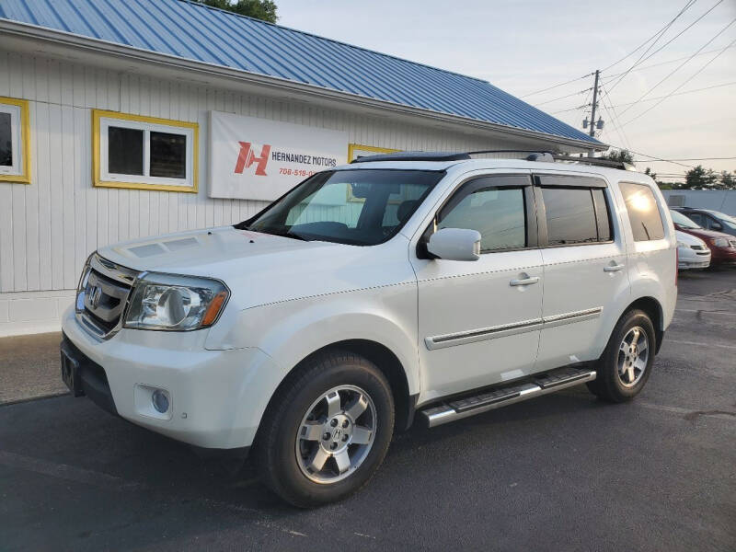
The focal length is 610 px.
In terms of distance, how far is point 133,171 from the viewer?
7.66 metres

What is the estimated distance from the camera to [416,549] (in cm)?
294

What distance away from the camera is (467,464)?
155 inches

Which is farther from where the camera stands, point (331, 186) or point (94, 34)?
point (94, 34)

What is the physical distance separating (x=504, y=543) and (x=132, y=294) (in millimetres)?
2242

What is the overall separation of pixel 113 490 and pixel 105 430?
0.93 meters

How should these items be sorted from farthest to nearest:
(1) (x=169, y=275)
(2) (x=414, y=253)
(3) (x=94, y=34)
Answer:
(3) (x=94, y=34) > (2) (x=414, y=253) > (1) (x=169, y=275)

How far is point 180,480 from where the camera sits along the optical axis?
354 cm

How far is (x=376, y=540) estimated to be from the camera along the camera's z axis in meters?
3.01

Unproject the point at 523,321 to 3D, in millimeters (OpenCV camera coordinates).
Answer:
(1043, 306, 4090)

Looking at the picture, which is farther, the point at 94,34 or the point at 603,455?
the point at 94,34

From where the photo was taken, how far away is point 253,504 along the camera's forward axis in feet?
10.9

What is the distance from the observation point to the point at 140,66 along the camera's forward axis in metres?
7.04

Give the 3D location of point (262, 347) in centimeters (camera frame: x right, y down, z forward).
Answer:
(-50, 34, 290)

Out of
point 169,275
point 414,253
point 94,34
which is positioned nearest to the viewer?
point 169,275

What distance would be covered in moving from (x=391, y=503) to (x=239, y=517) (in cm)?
83

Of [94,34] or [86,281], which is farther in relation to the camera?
[94,34]

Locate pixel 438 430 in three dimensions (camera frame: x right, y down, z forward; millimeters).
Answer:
(523, 1146, 4520)

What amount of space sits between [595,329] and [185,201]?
18.4 ft

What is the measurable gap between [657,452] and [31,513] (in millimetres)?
3911

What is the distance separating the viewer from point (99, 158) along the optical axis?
729 cm

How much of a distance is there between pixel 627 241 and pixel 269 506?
3505 mm

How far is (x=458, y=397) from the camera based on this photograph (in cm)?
394
